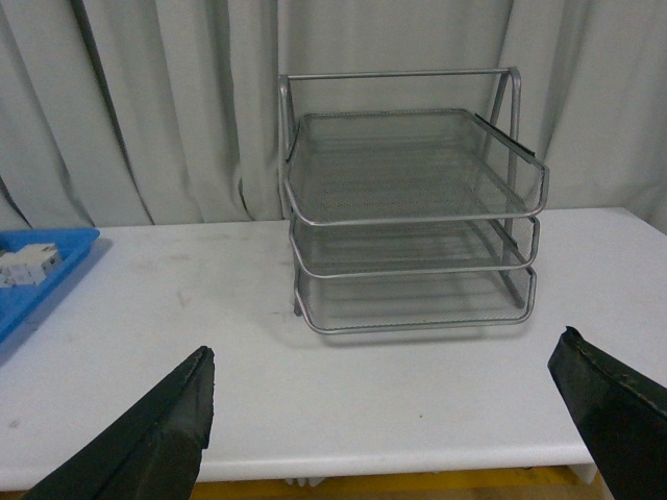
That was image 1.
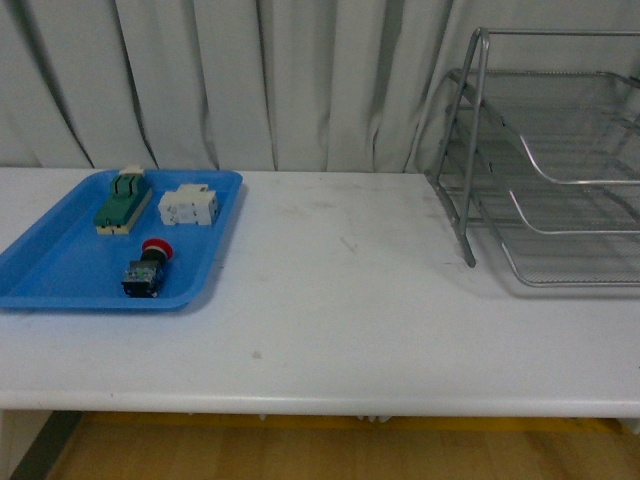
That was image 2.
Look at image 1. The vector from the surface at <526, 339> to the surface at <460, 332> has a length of 75 millimetres.
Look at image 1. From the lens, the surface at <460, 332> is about 488 millimetres away.
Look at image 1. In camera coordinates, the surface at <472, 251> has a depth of 635 millimetres.
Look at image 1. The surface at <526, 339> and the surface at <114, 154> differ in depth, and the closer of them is the surface at <526, 339>.
